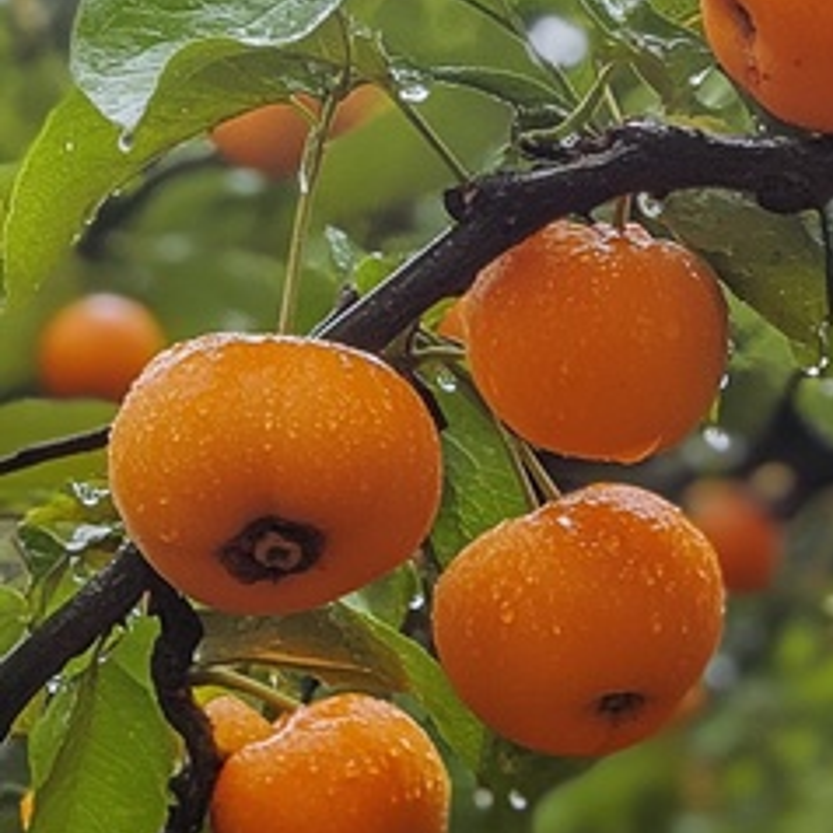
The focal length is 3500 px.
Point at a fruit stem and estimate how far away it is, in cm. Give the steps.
Position in the image: (306, 208)
Endpoints: (281, 334), (327, 92)
Apparent span = sqrt((327 - 281)^2 + (334 - 92)^2) = 246 px
Physical span ≈ 4.3 cm
Distance = focal length * physical span / apparent span = 3500 * 4.3 / 246 = 61.2 cm
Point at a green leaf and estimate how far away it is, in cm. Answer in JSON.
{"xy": [96, 803], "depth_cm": 64.1}
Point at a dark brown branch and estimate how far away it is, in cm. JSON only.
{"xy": [180, 806], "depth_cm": 68.1}
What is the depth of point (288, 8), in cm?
58.0
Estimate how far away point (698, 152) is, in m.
0.595
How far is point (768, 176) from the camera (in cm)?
60.1
